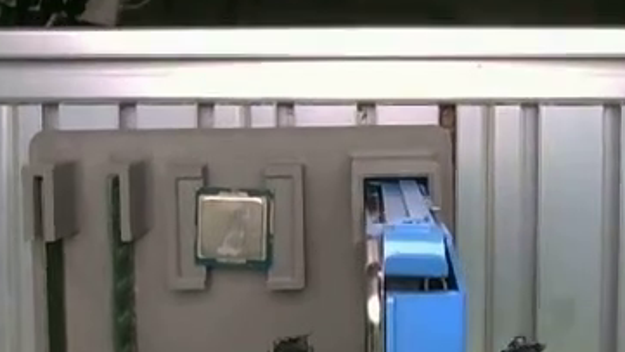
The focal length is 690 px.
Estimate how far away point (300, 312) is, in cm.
33.2
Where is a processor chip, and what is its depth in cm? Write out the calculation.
Position in the image: (234, 217)
Edges: (232, 189), (232, 264)
Span in pixels = 264 - 189 = 75 px
True span ≈ 3.5 cm
Distance from the camera = focal length × true span / span in pixels = 690 × 3.5 / 75 = 32.2 cm
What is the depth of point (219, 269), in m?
0.333
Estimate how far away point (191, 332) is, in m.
0.335
